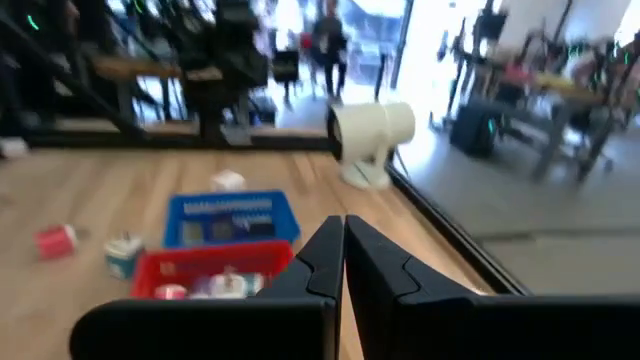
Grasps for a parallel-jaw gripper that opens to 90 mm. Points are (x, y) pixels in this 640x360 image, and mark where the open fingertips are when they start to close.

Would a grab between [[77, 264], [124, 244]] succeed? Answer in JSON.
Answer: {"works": false, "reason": "misses"}

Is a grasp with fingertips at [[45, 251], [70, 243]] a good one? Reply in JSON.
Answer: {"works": false, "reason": "too_narrow"}

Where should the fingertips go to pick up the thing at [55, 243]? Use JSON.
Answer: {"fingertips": [[32, 259], [83, 240]]}

